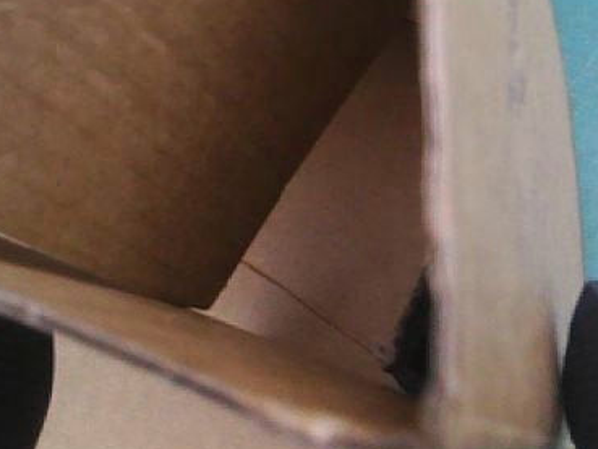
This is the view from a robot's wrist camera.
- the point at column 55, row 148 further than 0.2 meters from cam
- no
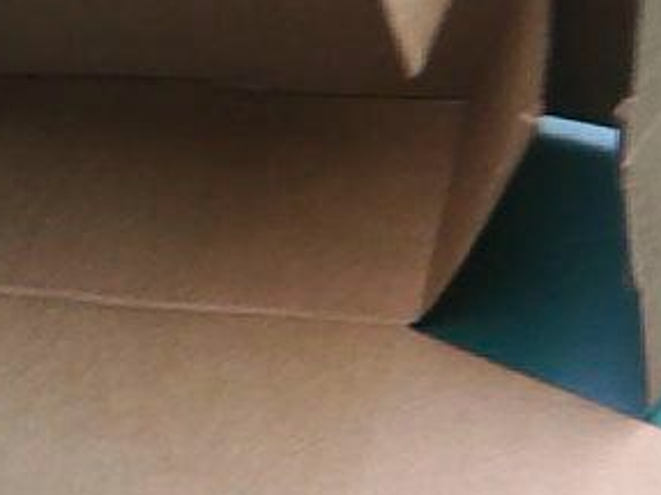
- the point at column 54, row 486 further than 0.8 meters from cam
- no
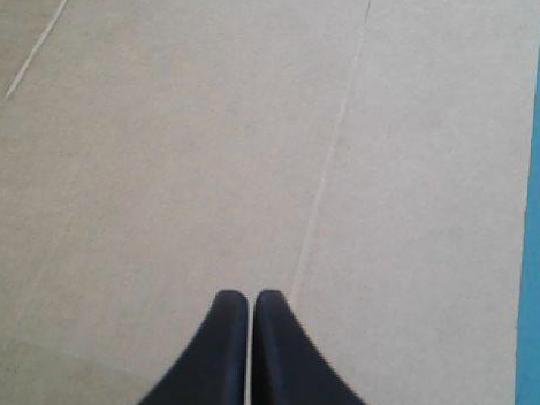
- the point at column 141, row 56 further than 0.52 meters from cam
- no
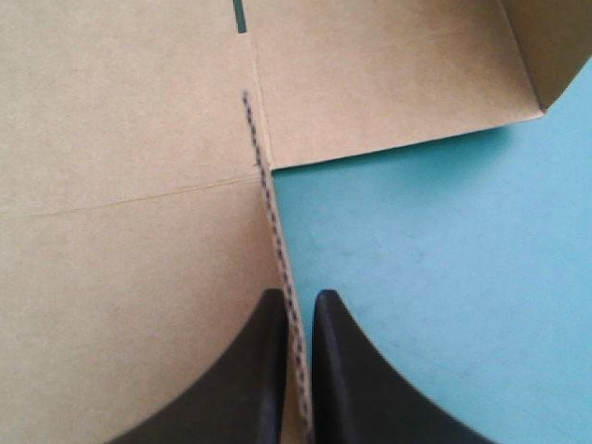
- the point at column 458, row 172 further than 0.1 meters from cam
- yes
